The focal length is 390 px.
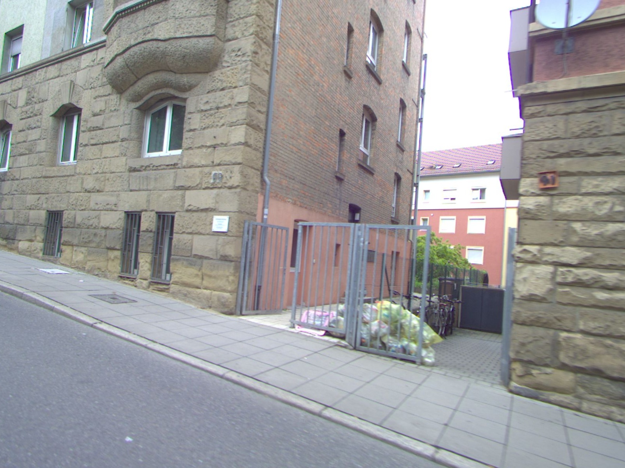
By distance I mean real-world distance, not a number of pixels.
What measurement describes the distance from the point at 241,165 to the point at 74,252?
5.83 m

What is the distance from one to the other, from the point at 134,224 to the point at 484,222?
116ft

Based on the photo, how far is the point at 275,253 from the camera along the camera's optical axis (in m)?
8.38

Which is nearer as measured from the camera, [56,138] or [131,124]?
[131,124]

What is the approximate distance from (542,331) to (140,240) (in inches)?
317

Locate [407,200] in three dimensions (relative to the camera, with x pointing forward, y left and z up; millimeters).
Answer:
(17959, -4339, 1489)

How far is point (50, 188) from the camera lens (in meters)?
11.0

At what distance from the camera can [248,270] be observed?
7.67 metres

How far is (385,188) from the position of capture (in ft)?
50.3

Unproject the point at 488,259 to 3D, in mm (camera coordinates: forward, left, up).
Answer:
(37184, -16728, -2403)

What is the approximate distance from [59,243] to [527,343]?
38.4ft

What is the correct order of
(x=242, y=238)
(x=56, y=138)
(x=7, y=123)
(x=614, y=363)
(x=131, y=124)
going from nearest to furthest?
(x=614, y=363) < (x=242, y=238) < (x=131, y=124) < (x=56, y=138) < (x=7, y=123)

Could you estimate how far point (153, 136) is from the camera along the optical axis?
976cm

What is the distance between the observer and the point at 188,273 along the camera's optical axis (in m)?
7.99

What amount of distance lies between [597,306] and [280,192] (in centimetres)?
623

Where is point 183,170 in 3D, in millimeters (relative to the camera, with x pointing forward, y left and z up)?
(8372, 2832, 1335)

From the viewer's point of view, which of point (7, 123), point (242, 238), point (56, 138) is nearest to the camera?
point (242, 238)

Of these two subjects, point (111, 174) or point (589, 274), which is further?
point (111, 174)

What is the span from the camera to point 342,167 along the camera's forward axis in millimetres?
11916

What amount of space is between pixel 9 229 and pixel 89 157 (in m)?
4.47

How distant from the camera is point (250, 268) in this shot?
7.87m

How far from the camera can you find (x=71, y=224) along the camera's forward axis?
10.3 metres

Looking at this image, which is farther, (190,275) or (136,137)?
(136,137)
